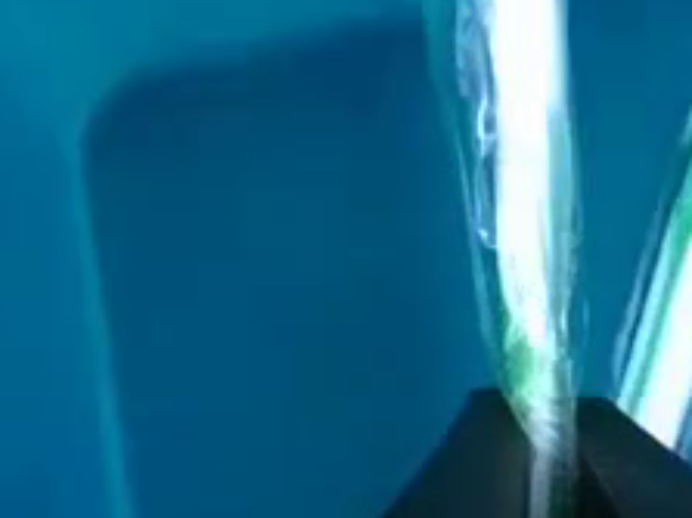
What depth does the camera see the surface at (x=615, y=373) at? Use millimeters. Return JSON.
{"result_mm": 178}
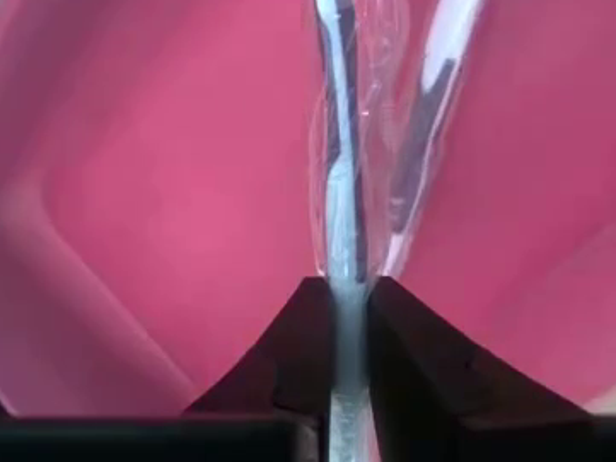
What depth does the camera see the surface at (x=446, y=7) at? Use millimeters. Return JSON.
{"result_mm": 176}
